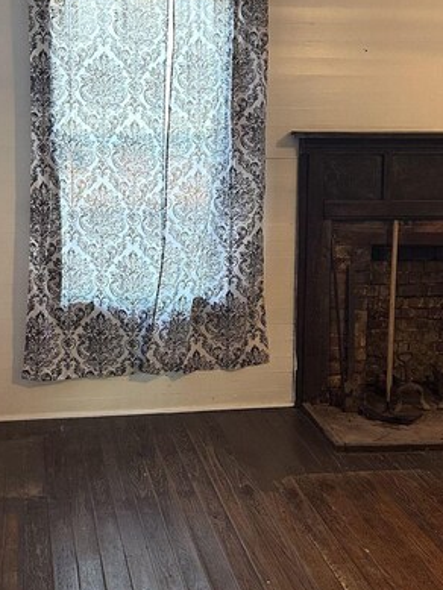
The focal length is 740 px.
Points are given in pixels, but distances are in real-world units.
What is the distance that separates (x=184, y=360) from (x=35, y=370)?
2.43ft

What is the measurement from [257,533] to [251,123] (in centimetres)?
183

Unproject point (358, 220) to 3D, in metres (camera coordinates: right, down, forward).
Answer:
(0.70, -0.40, 3.89)

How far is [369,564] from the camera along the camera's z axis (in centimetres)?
278

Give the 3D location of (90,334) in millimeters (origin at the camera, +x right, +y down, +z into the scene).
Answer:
(-655, 186, 3712)

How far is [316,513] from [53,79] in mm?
2177

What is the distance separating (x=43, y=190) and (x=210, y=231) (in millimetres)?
858

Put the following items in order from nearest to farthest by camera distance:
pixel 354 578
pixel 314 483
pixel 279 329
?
pixel 354 578
pixel 314 483
pixel 279 329

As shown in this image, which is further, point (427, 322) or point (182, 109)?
point (427, 322)

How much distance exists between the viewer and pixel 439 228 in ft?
12.9

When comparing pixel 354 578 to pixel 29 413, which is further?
pixel 29 413

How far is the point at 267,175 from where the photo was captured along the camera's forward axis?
3.78 metres

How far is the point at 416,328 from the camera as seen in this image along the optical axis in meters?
4.25

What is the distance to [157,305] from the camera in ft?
12.2

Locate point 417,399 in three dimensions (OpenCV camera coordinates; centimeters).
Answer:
(99, 51, 405)

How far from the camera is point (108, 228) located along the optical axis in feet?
11.8

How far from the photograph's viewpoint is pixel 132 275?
3.67 m

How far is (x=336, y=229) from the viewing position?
3.89 meters

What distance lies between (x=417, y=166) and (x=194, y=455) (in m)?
1.81

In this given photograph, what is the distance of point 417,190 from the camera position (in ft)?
12.7

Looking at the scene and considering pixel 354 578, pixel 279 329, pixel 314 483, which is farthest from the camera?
pixel 279 329

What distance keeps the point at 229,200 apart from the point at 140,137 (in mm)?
551

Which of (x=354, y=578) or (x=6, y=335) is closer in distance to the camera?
(x=354, y=578)
